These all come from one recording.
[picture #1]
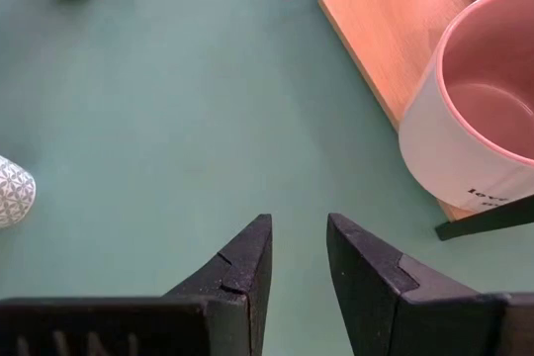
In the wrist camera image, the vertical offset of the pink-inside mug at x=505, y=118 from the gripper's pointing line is 1.8 cm up.
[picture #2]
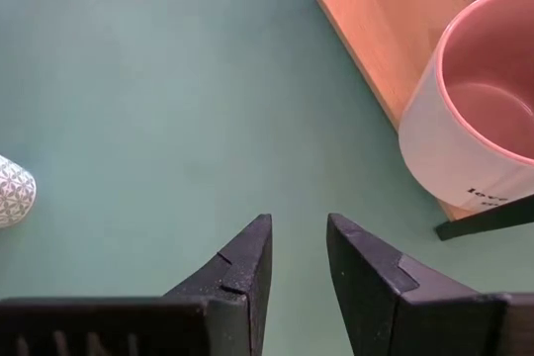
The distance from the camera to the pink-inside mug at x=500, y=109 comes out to 21.7 cm.
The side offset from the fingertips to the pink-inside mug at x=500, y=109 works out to 14.2 cm to the right.
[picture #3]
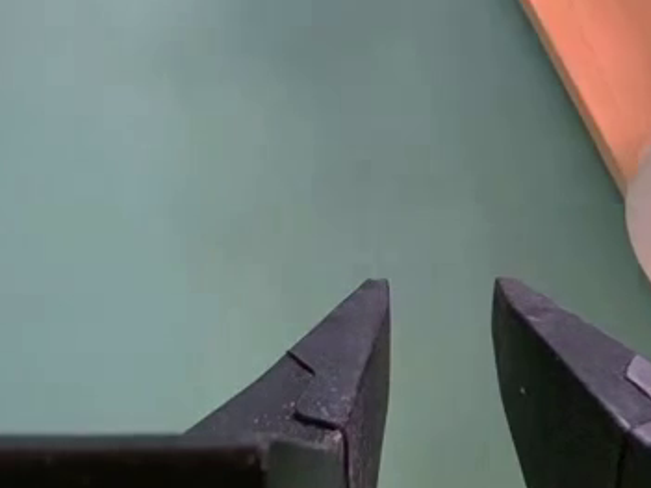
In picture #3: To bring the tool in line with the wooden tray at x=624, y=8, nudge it right.
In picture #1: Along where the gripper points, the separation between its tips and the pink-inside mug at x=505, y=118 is 12.0 cm.
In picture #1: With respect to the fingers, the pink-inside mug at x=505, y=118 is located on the right.
